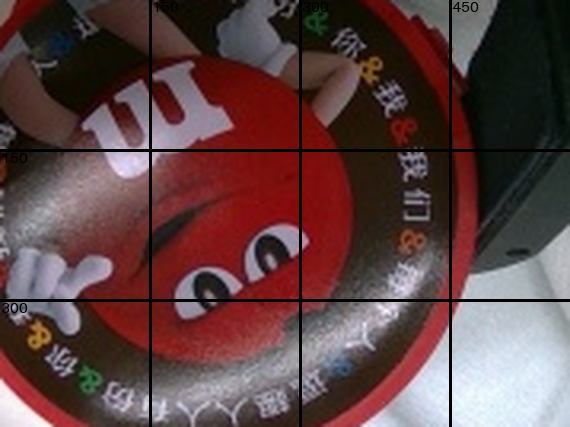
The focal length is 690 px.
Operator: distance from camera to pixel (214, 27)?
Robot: 73 mm.
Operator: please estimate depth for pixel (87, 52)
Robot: 73 mm.
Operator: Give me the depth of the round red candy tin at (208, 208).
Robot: 71 mm.
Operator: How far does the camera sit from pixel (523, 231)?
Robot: 85 mm.
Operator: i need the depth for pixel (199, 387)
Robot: 71 mm.
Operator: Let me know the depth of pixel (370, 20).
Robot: 73 mm.
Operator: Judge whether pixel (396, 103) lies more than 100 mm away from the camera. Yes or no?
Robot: No.
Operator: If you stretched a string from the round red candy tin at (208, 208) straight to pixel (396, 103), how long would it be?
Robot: 22 mm.
